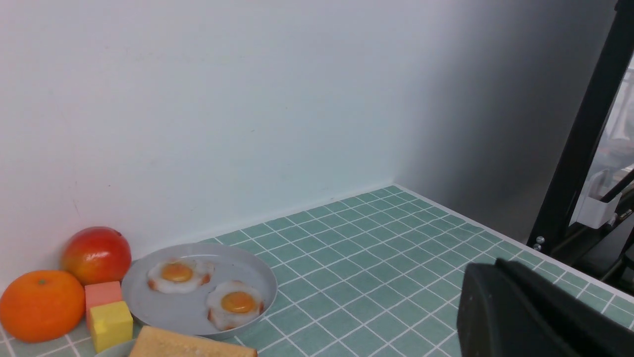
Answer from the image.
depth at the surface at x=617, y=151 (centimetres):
94.6
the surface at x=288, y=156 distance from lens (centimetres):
73.4
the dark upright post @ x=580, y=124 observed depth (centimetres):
83.6
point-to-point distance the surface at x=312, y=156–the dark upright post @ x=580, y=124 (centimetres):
50.4
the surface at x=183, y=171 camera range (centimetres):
60.4
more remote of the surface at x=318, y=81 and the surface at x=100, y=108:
surface at x=318, y=81
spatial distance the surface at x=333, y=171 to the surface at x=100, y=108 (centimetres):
43.4
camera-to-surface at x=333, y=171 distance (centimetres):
83.4
